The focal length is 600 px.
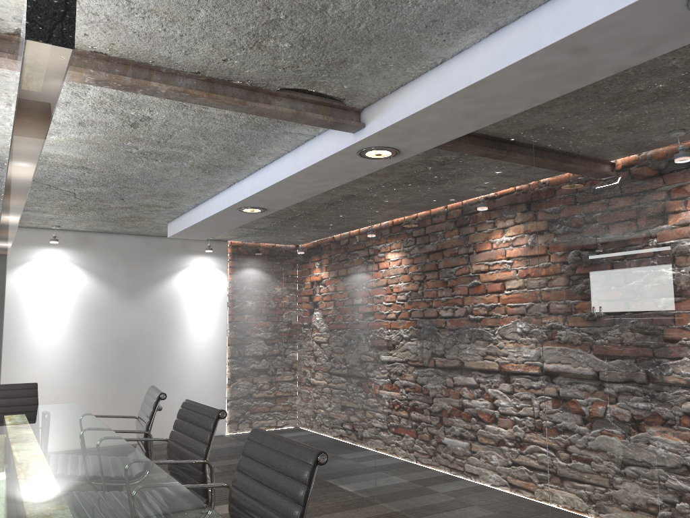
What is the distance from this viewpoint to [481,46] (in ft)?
6.79

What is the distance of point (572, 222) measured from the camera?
2.79m

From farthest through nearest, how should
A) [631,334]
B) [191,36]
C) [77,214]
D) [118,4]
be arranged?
[77,214] > [631,334] > [191,36] > [118,4]

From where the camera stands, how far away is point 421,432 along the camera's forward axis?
12.0ft

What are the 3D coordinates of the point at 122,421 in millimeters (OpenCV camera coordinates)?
(-2250, 1637, 6038)

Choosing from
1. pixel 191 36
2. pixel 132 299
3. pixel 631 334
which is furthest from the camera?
pixel 132 299

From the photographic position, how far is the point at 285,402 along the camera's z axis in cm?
532

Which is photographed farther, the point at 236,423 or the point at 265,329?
the point at 236,423

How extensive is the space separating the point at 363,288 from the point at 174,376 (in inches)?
118

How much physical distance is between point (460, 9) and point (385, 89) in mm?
657

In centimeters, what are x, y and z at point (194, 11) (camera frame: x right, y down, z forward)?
(-47, -77, 186)

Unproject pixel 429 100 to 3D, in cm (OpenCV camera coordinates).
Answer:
(33, -61, 230)

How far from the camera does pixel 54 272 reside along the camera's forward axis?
586cm

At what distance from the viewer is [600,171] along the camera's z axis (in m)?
2.67

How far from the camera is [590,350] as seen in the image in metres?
2.67

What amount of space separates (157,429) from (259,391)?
1263mm

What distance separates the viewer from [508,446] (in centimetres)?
306

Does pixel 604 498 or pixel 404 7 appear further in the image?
pixel 604 498

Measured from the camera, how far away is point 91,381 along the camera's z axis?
19.4ft

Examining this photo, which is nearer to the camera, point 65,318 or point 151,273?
point 65,318

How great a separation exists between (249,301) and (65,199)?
84.8 inches

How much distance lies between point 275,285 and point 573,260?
3.32 meters

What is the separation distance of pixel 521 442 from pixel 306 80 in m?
2.02
